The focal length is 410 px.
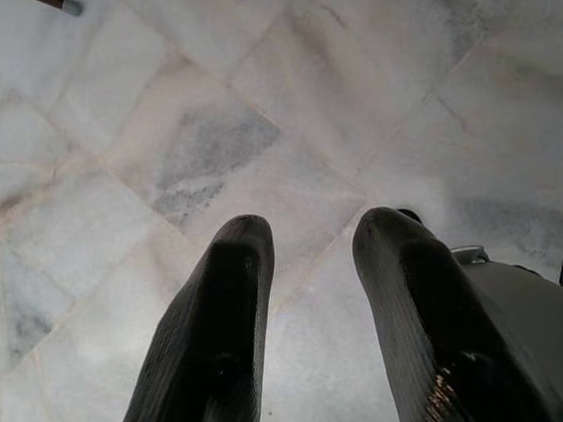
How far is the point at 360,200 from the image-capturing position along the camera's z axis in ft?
2.10

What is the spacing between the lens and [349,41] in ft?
2.12

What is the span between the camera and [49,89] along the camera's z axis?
0.77 m

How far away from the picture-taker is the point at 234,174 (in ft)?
2.23

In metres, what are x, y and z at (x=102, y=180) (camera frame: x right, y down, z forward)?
(-0.320, -0.054, 0.732)

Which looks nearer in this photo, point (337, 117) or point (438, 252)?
point (438, 252)

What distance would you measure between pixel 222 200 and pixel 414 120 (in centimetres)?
33.4

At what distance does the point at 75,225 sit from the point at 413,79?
0.63 metres

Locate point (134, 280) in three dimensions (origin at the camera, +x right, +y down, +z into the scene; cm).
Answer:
(-25.5, 12.1, 71.7)

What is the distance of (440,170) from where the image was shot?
0.62 m

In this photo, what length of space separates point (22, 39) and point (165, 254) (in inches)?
20.57

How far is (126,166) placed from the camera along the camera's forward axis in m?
0.72

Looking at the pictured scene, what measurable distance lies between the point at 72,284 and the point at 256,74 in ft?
1.63

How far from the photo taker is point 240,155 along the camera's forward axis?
26.75 inches

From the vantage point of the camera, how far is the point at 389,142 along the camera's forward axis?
633 mm

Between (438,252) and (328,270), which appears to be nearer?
(438,252)

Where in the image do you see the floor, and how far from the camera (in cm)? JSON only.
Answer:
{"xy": [261, 108], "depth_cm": 67.3}

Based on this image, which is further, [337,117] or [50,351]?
[50,351]
